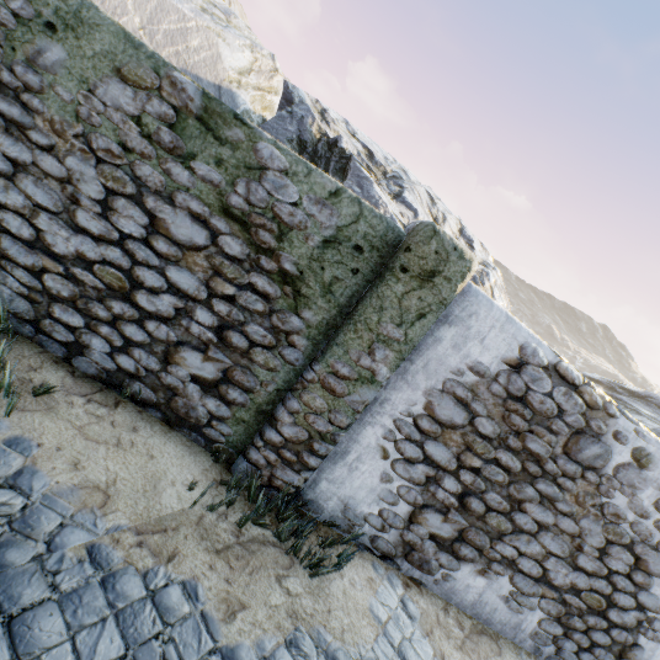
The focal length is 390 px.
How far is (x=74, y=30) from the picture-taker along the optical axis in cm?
329

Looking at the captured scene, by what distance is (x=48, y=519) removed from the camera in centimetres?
278

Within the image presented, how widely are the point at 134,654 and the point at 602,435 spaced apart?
446 cm

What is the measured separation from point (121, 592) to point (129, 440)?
4.47ft

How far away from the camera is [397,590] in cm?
434

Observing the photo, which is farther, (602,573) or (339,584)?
(602,573)

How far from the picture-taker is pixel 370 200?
6.11 metres

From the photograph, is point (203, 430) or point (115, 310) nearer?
point (115, 310)

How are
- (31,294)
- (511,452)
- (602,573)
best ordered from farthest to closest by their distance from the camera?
(602,573), (511,452), (31,294)

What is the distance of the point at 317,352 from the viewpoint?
3.99 m

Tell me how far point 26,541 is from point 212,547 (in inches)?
50.8

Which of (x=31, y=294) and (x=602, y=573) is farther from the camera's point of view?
(x=602, y=573)

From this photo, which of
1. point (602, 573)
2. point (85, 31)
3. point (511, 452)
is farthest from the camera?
point (602, 573)

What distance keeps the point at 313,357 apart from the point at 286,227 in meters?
1.31

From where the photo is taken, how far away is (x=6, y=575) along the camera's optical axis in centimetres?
239

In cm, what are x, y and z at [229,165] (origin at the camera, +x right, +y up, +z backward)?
(-91, 151, -354)

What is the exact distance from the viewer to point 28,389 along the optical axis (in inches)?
139

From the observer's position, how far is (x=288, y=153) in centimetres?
351

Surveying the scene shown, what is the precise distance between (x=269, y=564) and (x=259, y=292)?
7.93 ft

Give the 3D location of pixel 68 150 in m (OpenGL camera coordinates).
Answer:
(-2.34, 1.62, -3.53)

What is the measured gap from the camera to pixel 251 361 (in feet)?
13.2

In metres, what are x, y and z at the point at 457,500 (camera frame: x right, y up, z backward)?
(1.41, -1.85, -4.39)

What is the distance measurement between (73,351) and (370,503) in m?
3.44
